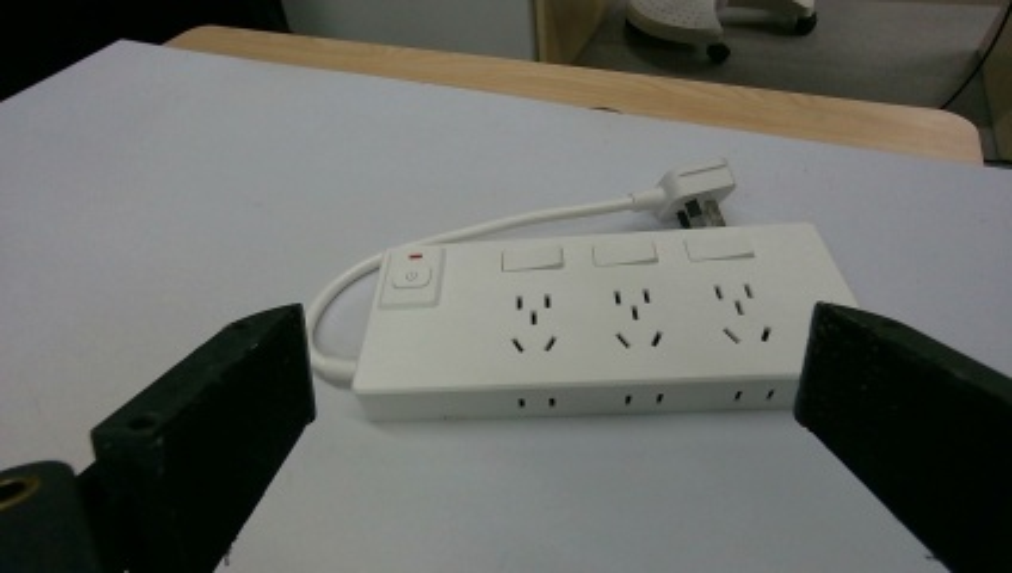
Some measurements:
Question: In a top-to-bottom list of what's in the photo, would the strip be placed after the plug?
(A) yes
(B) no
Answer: A

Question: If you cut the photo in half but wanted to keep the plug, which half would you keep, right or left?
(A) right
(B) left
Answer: A

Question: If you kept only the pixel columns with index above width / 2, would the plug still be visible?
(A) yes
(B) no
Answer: A

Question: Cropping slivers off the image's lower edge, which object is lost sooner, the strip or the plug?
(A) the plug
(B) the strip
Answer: B

